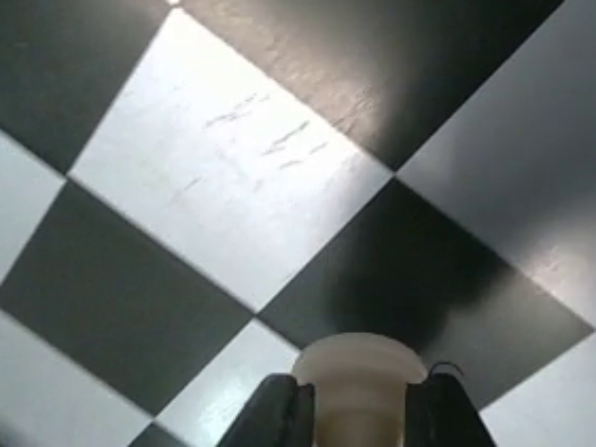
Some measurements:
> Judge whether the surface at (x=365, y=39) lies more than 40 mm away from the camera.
yes
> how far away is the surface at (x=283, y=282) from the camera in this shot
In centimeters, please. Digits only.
11.2
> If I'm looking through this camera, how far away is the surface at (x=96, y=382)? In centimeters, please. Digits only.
13.6
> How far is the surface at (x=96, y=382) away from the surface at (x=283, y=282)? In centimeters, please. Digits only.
4.2
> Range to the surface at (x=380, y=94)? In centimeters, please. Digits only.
9.1
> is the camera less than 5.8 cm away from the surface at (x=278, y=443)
no
